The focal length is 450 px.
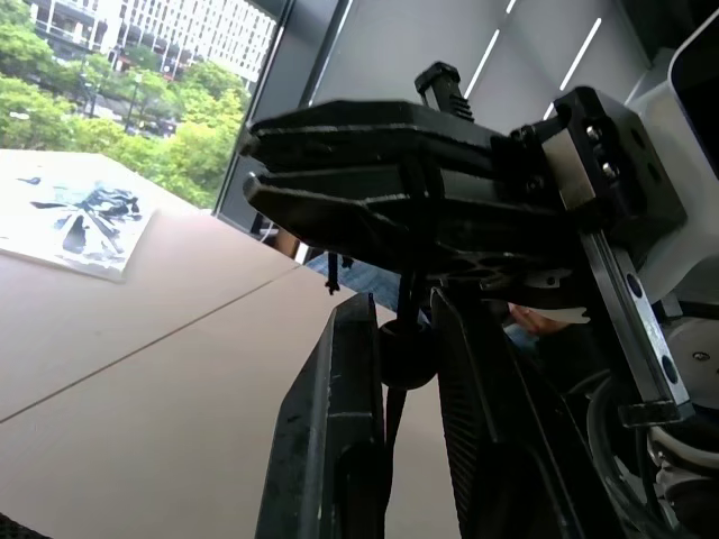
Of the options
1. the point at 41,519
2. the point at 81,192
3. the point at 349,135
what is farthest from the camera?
the point at 81,192

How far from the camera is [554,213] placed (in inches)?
4.00

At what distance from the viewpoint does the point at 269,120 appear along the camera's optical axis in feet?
0.235

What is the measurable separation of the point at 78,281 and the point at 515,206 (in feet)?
1.292

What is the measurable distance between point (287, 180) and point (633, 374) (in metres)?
0.079

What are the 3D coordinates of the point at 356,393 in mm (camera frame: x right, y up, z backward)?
(-1, -17, -65)

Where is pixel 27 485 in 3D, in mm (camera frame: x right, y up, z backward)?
(-153, -96, -202)

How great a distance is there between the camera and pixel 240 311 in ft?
1.486

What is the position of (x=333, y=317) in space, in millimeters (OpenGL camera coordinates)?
(-6, -8, -90)

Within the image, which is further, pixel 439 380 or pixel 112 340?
pixel 112 340

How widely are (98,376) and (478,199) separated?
0.288 m

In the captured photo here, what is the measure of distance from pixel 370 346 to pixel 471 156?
0.045 meters

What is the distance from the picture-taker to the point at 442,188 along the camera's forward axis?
3.20 inches

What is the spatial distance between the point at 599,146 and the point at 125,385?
0.985ft

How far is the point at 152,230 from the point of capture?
1.732 feet

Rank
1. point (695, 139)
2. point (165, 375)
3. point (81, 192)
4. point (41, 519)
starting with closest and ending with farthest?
point (695, 139) < point (41, 519) < point (165, 375) < point (81, 192)

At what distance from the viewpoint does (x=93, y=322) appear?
33.5cm

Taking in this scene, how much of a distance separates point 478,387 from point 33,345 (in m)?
0.318

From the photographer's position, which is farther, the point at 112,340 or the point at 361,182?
the point at 112,340

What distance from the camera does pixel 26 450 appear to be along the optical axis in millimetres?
217

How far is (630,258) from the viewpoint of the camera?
0.108 m

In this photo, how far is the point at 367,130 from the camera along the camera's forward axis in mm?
74

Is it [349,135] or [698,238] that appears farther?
[698,238]
